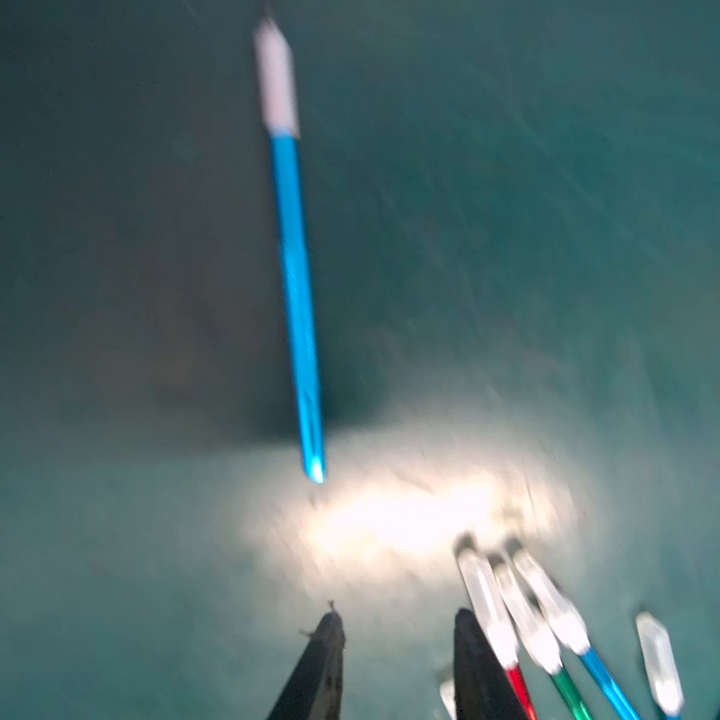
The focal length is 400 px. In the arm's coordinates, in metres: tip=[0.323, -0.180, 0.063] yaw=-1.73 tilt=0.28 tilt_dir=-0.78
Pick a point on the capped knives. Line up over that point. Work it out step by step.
Capped knives: at (545, 623)
Going straight down, the gripper lands at: (375, 498)
Offset right in the image ≈ 0.068 m
Offset up in the image ≈ -0.056 m
Image right, in the arm's axes = (cos(yaw), sin(yaw)) = (cos(-1.73), sin(-1.73)) = (-0.159, -0.987)
Image up, in the arm's axes = (-sin(yaw), cos(yaw)) = (0.987, -0.159)
Move = offset right × image right + offset up × image up = 0.068 × (-0.159, -0.987) + (-0.056) × (0.987, -0.159) = (-0.066, -0.058) m
Goal = tip + move = (0.323, -0.180) + (-0.066, -0.058) = (0.257, -0.238) m
Length of the move = √((-0.066)² + (-0.058)²) = 0.088 m
Lined up to begin with (within 0.02 m)? 0.088 ≥ 0.02, so no
